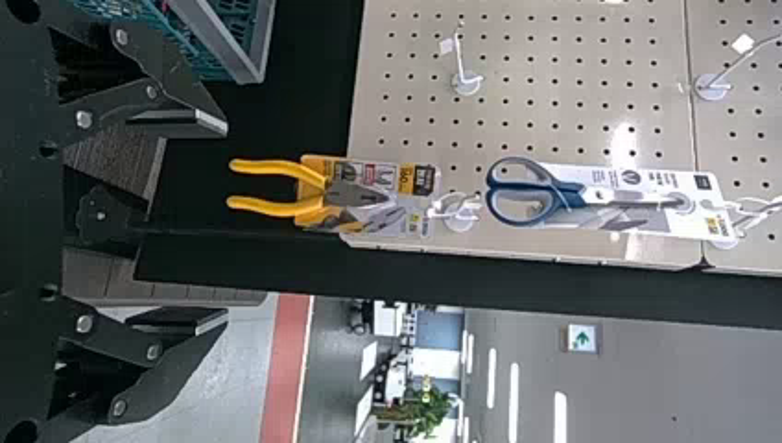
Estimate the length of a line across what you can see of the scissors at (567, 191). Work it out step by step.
Real size ≈ 15.1 cm
Opposite edges: (487, 191), (653, 191)
Size in the image = 653 - 487 = 166 px
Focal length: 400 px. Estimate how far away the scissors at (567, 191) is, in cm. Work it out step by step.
Distance = focal length × real size / size in the image = 400 × 15.1 / 166 = 36.4 cm
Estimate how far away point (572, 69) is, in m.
0.481
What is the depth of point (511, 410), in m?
3.723
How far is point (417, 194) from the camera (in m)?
0.383
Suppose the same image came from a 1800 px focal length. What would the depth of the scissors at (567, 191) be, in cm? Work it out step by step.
Distance = focal length × real size / size in the image = 1800 × 15.1 / 166 = 163.7 cm
